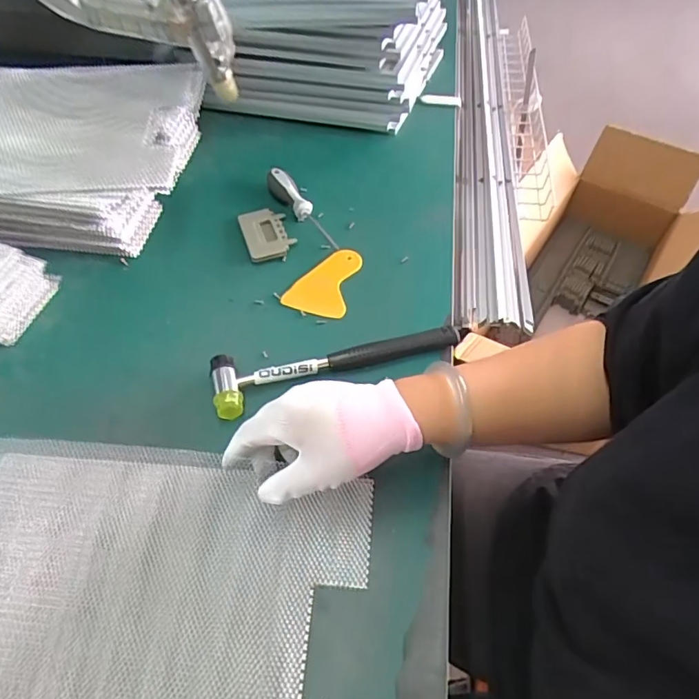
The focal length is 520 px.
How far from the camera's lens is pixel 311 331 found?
555mm

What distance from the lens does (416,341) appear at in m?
0.515

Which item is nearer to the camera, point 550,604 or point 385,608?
point 550,604

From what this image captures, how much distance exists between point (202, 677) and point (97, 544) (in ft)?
0.410

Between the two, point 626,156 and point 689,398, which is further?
point 626,156

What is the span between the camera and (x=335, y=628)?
38.0 centimetres

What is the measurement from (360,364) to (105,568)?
0.272 meters

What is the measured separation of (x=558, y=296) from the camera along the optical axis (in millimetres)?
1241

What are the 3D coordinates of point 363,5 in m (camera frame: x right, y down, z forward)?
(0.016, -0.400, 0.600)

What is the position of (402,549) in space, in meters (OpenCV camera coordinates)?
(0.043, 0.159, 0.411)

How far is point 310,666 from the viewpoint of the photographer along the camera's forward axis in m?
0.367

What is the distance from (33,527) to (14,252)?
11.46 inches

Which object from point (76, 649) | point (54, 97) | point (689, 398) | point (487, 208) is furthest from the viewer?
point (487, 208)

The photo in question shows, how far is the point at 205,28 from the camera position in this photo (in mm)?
206

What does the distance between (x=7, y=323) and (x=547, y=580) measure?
539 mm

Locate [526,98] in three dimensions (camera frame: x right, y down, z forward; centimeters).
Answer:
(38.7, -55.0, 113.1)

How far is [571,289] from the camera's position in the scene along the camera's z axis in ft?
4.059

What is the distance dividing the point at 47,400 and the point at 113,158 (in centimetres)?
27.5

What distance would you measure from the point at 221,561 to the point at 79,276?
36.6 cm

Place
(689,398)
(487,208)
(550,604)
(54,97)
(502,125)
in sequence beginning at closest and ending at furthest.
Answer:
(689,398) → (550,604) → (54,97) → (487,208) → (502,125)

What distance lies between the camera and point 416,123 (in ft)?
2.492

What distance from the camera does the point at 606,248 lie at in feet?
4.295

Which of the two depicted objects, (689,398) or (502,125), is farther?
(502,125)
